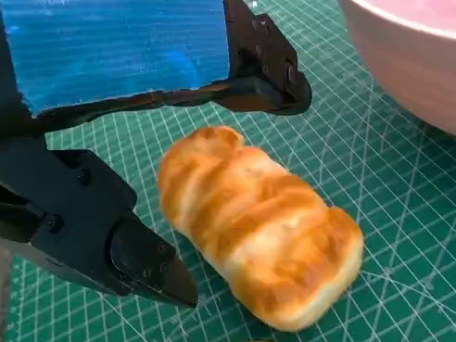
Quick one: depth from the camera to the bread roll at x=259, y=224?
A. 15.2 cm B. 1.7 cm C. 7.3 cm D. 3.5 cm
A
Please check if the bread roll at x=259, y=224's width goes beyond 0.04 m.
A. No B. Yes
B
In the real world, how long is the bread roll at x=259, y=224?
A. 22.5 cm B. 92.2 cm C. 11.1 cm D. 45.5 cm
C
